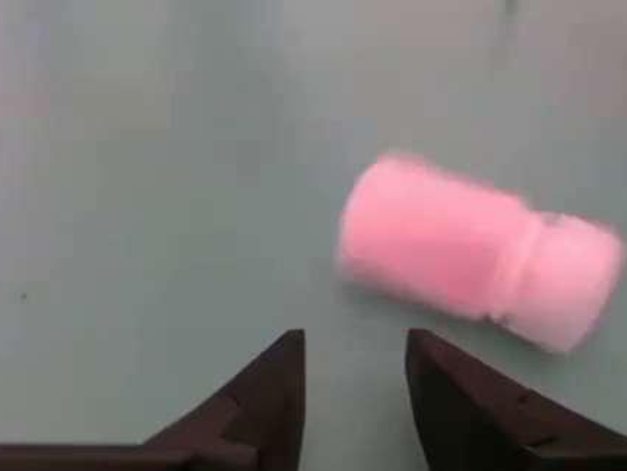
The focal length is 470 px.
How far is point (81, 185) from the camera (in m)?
0.18
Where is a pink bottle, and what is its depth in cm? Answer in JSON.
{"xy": [447, 242], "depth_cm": 11.7}
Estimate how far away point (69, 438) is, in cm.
11.6
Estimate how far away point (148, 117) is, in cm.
21.0
